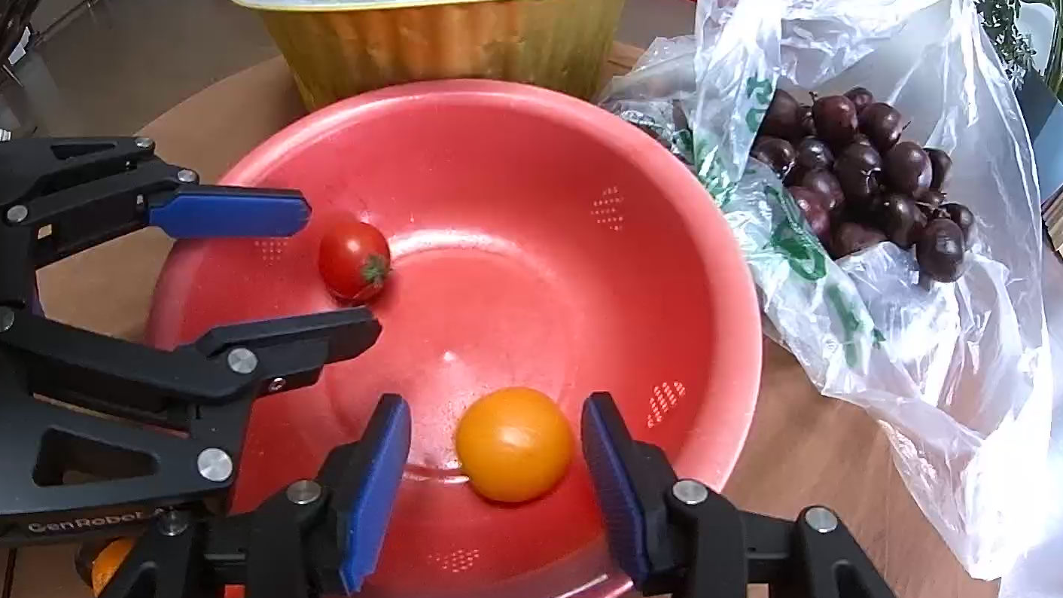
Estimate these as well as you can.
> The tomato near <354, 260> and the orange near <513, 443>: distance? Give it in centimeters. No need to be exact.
9 centimeters
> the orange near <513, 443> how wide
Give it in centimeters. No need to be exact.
4 centimeters
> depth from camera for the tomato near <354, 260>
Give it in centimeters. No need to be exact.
16 centimeters
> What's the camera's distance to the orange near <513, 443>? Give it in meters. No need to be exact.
0.13 meters
